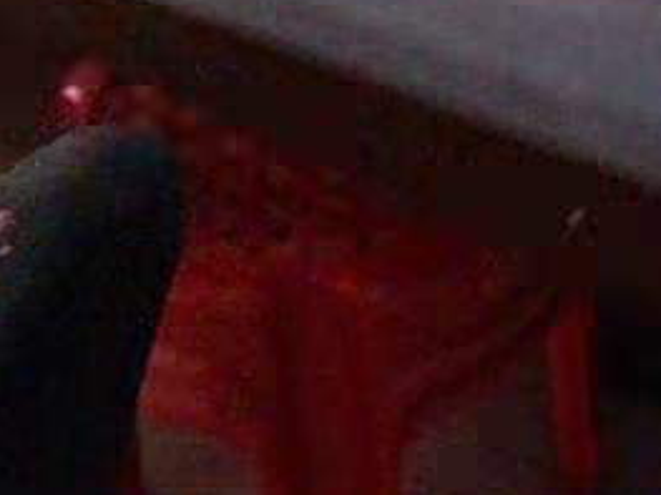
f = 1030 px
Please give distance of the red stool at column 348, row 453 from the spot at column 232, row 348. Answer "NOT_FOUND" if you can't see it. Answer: Close to 82 millimetres.
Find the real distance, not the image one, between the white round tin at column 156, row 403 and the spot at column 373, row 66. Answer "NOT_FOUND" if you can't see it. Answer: NOT_FOUND
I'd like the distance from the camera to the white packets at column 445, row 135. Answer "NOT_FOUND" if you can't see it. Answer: NOT_FOUND
